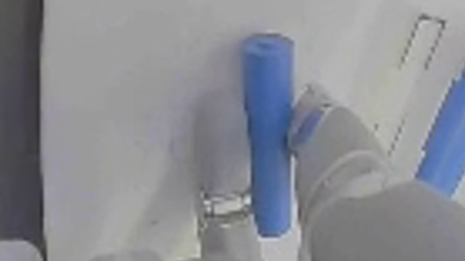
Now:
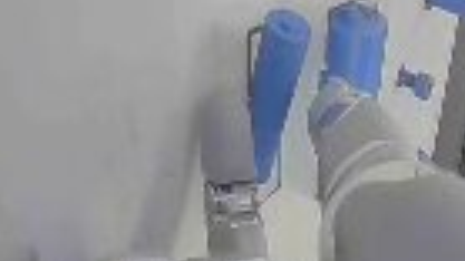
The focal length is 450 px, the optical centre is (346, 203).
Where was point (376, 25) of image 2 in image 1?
out of view
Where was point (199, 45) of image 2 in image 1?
[375, 10]
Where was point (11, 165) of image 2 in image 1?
[219, 13]
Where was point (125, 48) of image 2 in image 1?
out of view
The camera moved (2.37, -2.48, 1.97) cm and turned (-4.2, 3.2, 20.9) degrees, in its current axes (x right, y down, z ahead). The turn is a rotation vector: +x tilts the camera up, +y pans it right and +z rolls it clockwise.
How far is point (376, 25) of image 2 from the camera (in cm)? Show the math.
In image 1: out of view, so can't triangulate
Depth ≈ 15.8 cm
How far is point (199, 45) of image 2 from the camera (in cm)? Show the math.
In image 1: (375, 10)
Lens distortion: too large to triangulate
Depth ≈ 12.6 cm
